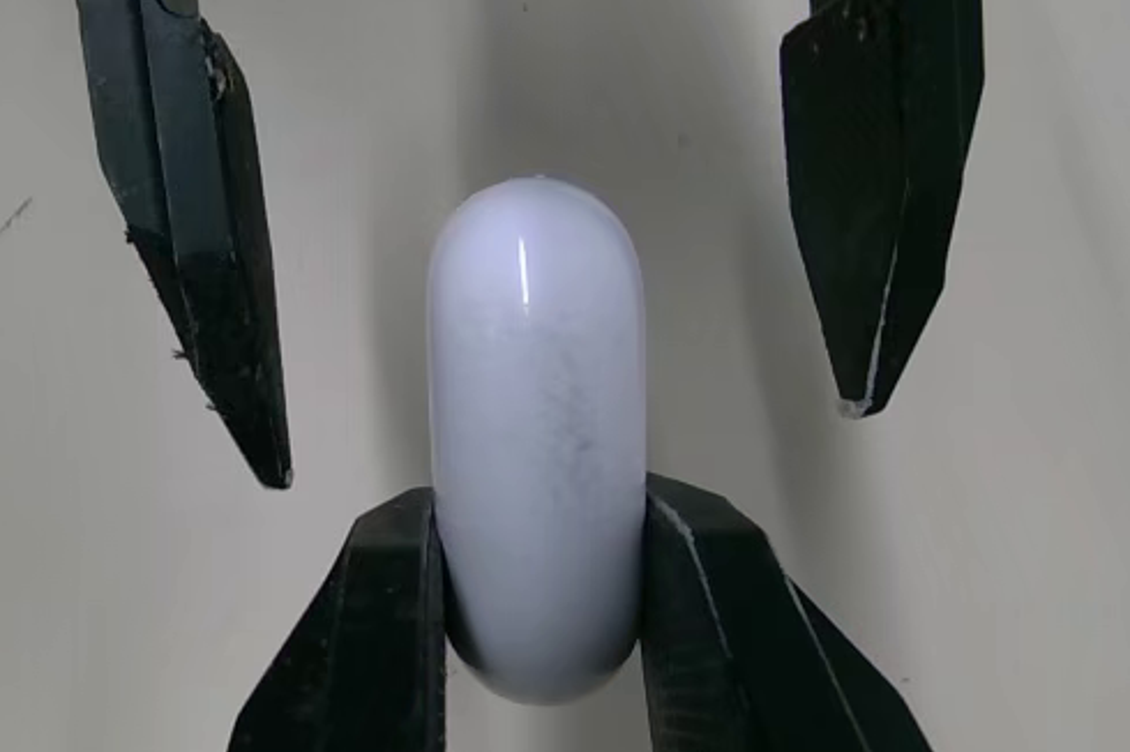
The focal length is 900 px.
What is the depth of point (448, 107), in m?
0.223
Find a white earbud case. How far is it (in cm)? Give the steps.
Pixel: (540, 420)
Edges: (533, 178), (543, 702)
Span in the image = √((543 − 533)² + (702 − 178)²) = 524 px
True span ≈ 5.0 cm
Distance from the camera = focal length × true span / span in the image = 900 × 5.0 / 524 = 8.6 cm
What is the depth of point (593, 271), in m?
0.080
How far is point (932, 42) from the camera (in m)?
0.095
